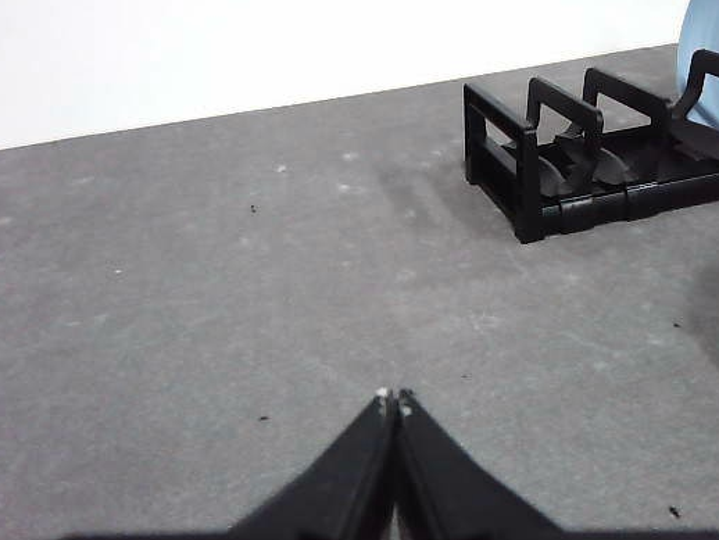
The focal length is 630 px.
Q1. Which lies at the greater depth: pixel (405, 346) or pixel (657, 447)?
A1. pixel (405, 346)

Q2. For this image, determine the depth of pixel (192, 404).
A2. about 12.9 in

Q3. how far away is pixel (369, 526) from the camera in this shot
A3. about 3.8 in

